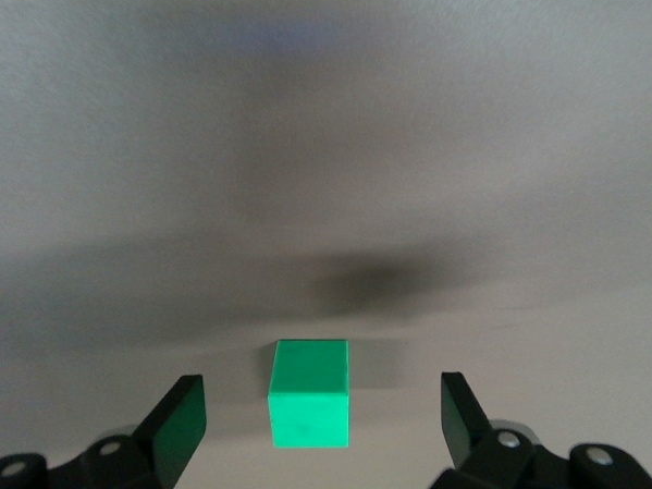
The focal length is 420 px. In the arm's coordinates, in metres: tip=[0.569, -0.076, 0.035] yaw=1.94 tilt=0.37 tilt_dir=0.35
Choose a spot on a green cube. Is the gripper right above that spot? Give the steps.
Green cube: pixel (310, 393)
Spot straight below the gripper: (328, 312)
Gap right in the image ~ -0.007 m
Gap up in the image ~ -0.019 m
Image right, in the arm's axes = (cos(yaw), sin(yaw)) = (cos(1.94), sin(1.94)) = (-0.361, 0.933)
Image up, in the arm's axes = (-sin(yaw), cos(yaw)) = (-0.933, -0.361)
Move = gap right * image right + gap up * image up = -0.007 * (-0.361, 0.933) + (-0.019) * (-0.933, -0.361) = (0.020, 0.000) m
Goal = tip + move = (0.569, -0.076) + (0.020, 0.000) = (0.589, -0.076) m
Length of the move = sqrt(0.020**2 + 0.000**2) = 0.02000 m
Lined up (within 0.02 m)? 0.02000 >= 0.02, so no
